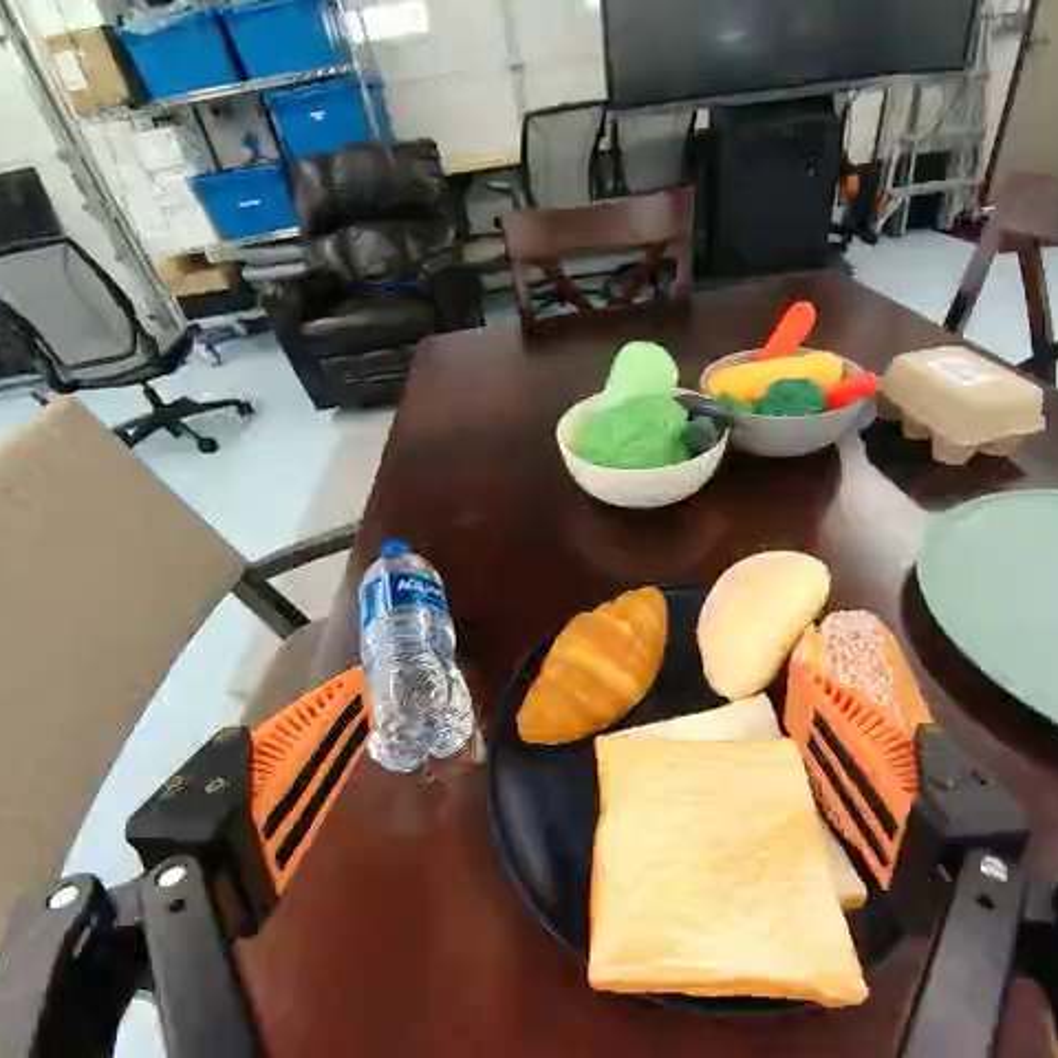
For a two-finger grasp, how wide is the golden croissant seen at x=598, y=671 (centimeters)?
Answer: 6.4
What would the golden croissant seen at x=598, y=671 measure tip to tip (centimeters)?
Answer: 12.8
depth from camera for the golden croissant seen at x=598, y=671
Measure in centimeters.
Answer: 32.7
